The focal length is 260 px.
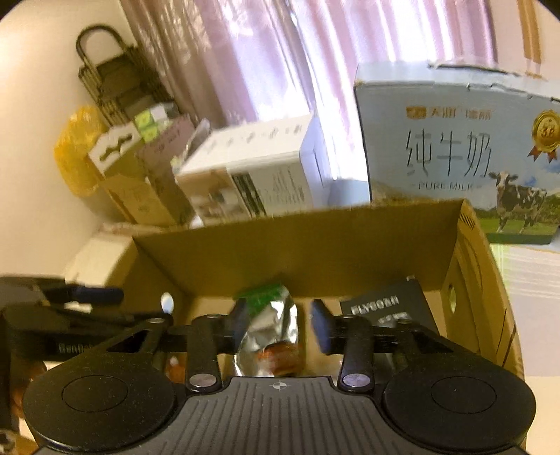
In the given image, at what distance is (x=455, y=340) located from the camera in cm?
18.1

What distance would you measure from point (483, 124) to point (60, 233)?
173.7cm

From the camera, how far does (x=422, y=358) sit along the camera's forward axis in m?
0.061

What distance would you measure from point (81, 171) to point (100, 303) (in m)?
1.218

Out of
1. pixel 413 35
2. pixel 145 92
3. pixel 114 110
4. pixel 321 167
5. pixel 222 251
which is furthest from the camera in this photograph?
pixel 145 92

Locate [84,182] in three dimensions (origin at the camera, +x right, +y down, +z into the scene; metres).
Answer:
(-1.009, -0.309, 1.055)

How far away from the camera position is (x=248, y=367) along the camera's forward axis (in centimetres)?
21.3

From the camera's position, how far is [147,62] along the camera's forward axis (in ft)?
4.192

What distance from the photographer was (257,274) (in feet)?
0.899

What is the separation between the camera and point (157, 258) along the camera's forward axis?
28.3 centimetres

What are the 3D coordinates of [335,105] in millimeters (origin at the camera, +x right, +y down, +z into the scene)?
(260, -642, 1091)

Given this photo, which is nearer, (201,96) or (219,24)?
(219,24)

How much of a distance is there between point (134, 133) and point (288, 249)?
132.9 cm

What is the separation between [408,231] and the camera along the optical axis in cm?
19.2

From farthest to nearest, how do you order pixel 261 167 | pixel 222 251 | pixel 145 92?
pixel 145 92 > pixel 261 167 > pixel 222 251

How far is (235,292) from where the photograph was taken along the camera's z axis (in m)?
0.311

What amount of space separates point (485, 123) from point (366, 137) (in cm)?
11.9

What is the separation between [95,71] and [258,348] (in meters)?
1.722

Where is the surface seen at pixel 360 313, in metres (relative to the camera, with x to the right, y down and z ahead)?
(0.071, 0.062, 0.216)

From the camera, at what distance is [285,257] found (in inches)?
9.60

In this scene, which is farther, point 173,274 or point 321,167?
point 321,167

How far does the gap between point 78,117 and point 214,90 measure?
78.8 centimetres
